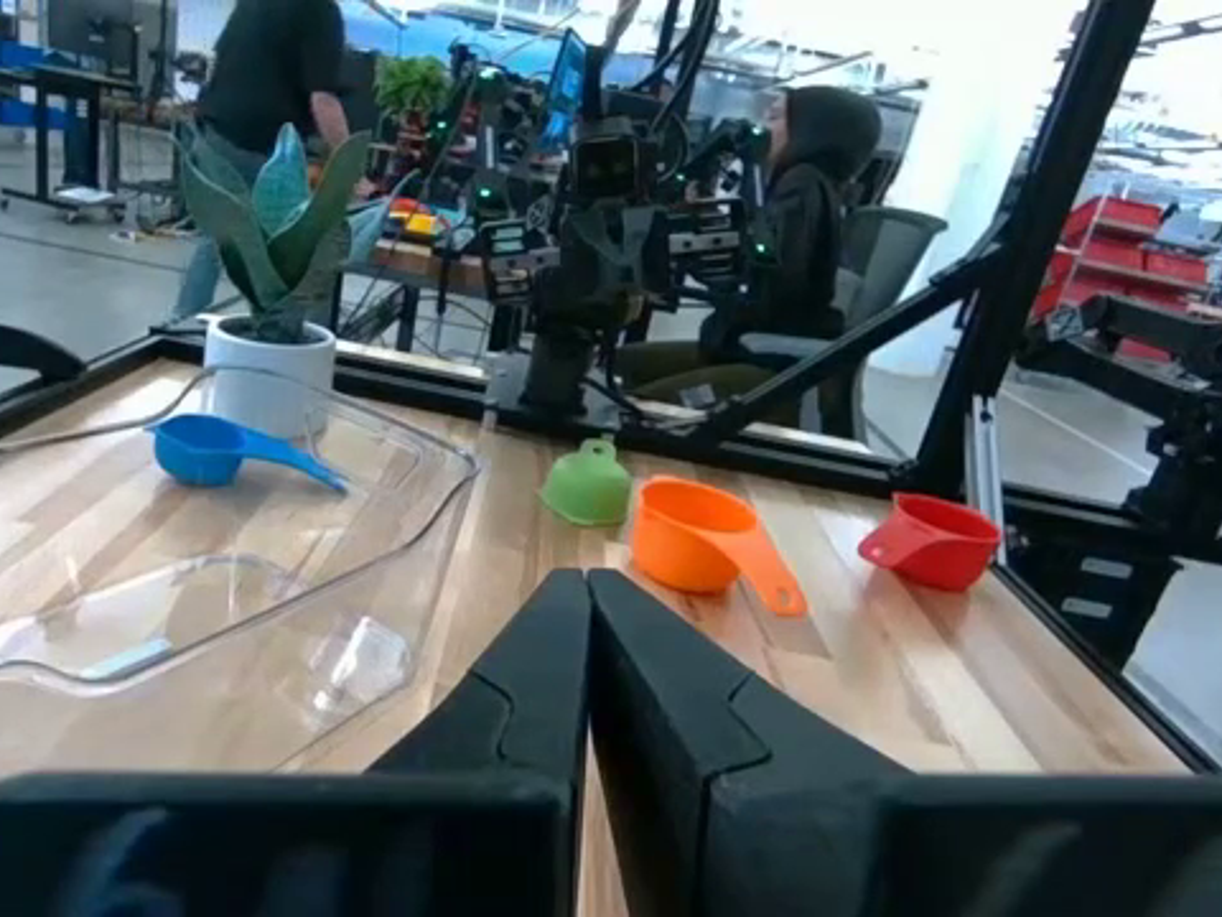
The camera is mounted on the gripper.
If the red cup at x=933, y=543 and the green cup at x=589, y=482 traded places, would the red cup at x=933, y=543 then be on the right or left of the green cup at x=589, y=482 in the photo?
left
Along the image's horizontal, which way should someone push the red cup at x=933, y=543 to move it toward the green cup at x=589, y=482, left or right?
left
